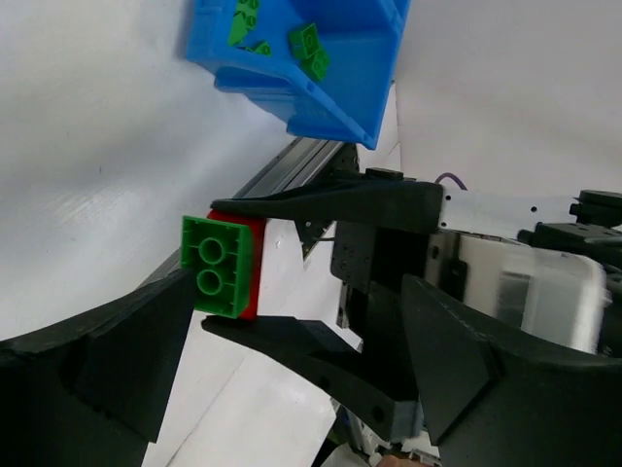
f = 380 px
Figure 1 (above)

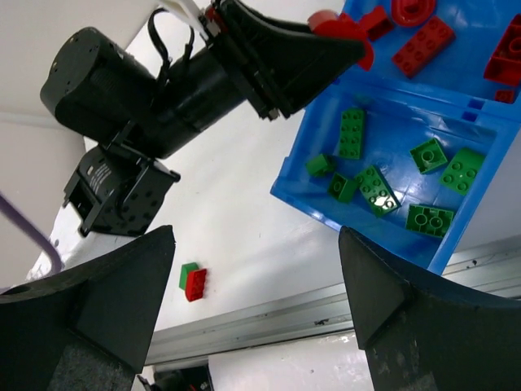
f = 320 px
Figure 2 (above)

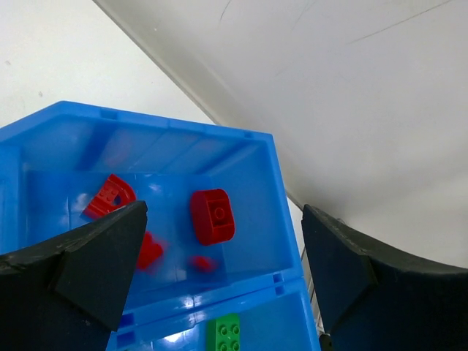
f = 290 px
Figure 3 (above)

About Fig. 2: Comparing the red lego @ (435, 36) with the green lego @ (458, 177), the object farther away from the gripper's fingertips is the red lego.
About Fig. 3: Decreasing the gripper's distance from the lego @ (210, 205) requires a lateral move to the left.
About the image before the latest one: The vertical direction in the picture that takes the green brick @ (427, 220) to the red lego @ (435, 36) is up.
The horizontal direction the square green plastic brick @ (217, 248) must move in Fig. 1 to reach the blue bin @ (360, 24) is right.
